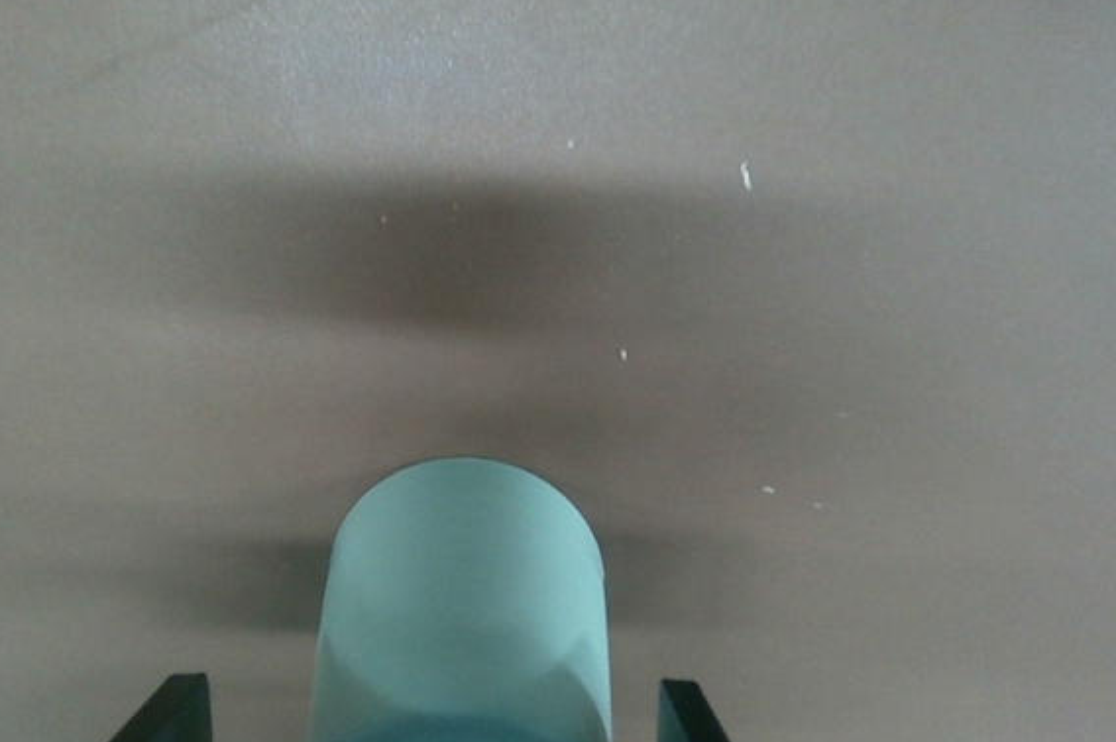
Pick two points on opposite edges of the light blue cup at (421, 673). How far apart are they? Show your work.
Real size ~ 6.0 cm
Edges: (317, 673), (608, 673)
Size in pixels = 608 - 317 = 291 px
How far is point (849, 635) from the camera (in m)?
0.21
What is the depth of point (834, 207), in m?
0.17
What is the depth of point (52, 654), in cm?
21.4
